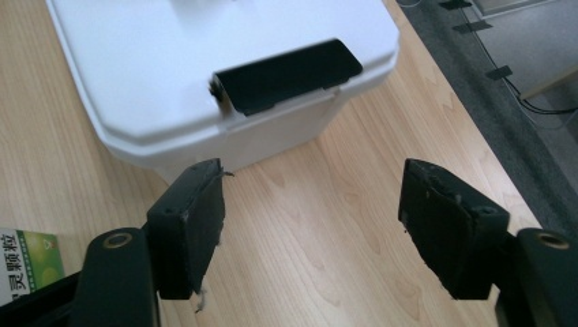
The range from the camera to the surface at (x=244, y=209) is 27.1 cm.
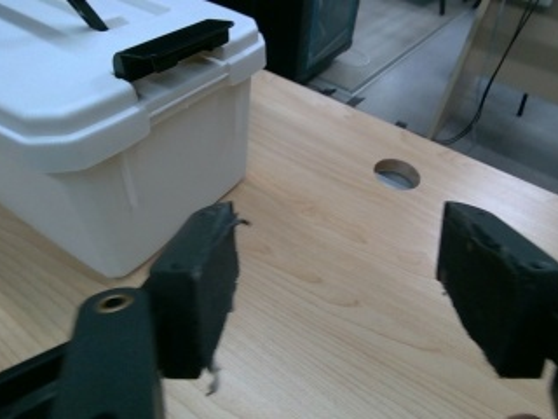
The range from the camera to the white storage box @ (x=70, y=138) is 18.3 cm.
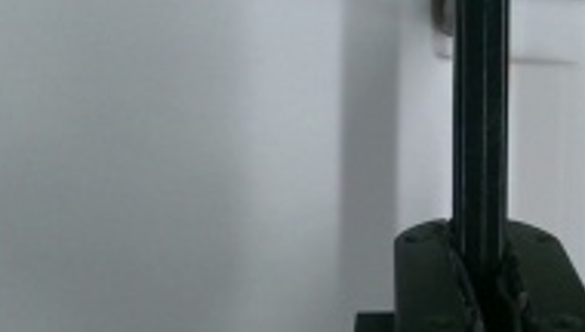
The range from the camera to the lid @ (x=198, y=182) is 27.8 cm.
